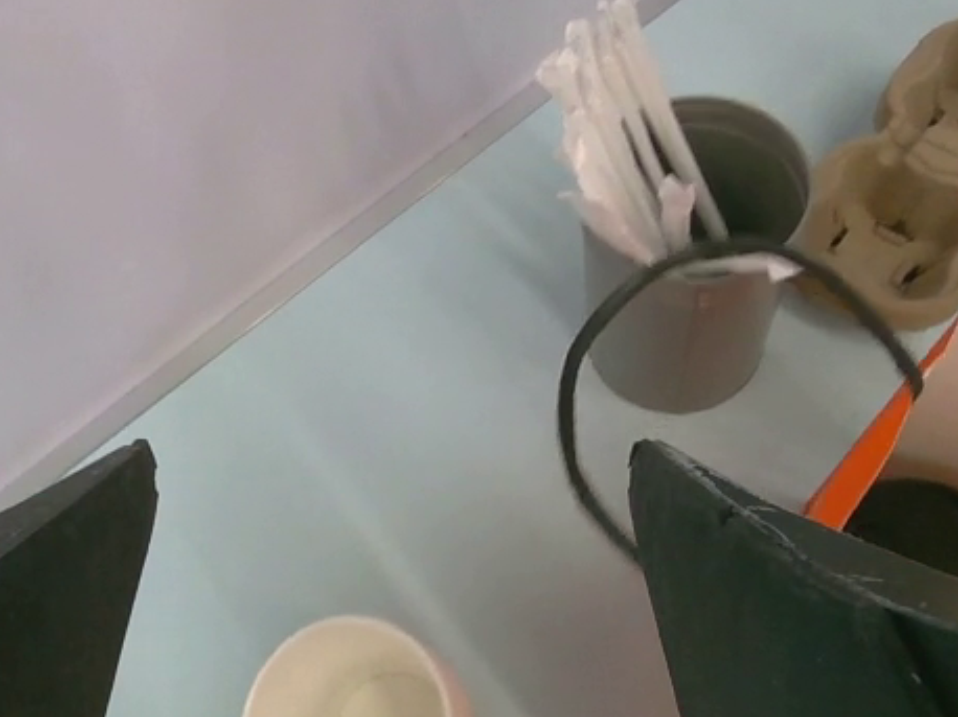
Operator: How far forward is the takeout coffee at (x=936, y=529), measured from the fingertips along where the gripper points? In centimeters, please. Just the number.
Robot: 7.4
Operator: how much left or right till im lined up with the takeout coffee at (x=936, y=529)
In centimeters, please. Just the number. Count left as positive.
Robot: -21.8
